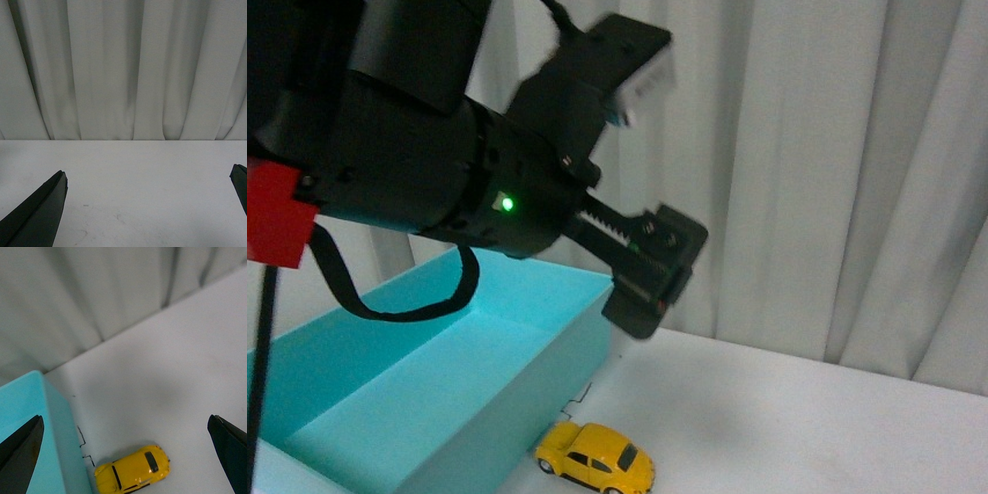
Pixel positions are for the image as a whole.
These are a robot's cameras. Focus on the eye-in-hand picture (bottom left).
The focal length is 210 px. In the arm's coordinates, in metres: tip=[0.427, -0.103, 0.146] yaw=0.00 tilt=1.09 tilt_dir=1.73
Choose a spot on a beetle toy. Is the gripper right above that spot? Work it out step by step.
Beetle toy: pixel (132, 469)
Spot straight below the gripper: (154, 465)
Gap right in the picture: about -0.027 m
Gap up in the picture: about -0.005 m
Picture right, in the arm's axes = (cos(yaw), sin(yaw)) = (cos(0.00), sin(0.00)) = (1.000, 0.000)
Picture up, in the arm's axes = (-sin(yaw), cos(yaw)) = (0.000, 1.000)
Move = gap right * picture right + gap up * picture up = -0.027 * (1.000, 0.000) + (-0.005) * (0.000, 1.000) = (-0.027, -0.005) m
New position = tip + move = (0.427, -0.103) + (-0.027, -0.005) = (0.400, -0.108) m
Length of the move = sqrt((-0.027)^2 + (-0.005)^2) = 0.027 m
Lined up (within 0.02 m)? 0.027 >= 0.02, so no
